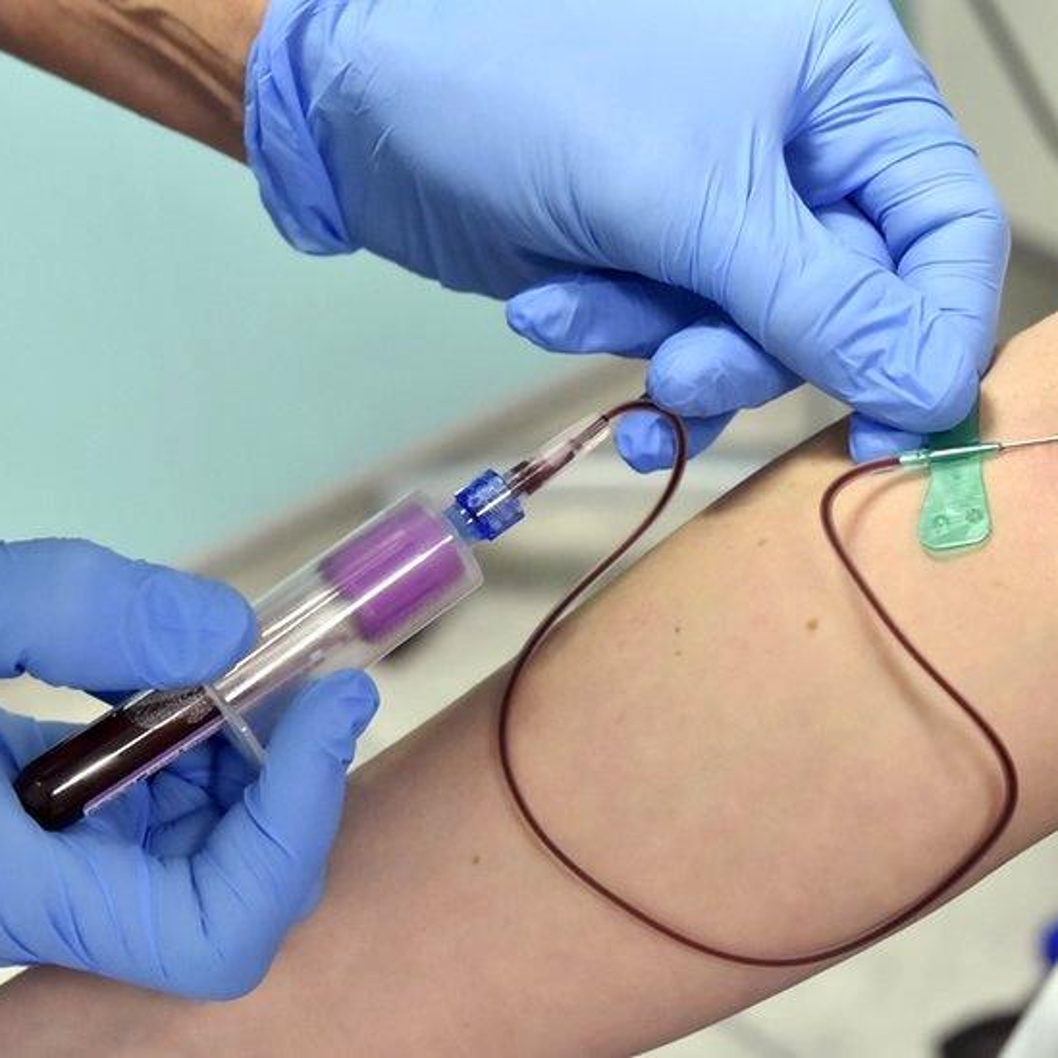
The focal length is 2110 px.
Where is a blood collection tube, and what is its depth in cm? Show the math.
Pixel: (286, 648)
Opposite edges: (31, 814), (517, 498)
Span in the image = √((517 − 31)² + (814 − 498)²) = 580 px
Real span ≈ 9.7 cm
Depth = focal length × real span / span in the image = 2110 × 9.7 / 580 = 35.3 cm
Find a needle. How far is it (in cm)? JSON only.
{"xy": [974, 449], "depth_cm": 34.0}
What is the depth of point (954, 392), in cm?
34.0
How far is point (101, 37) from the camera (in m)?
0.424
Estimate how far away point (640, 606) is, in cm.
35.2
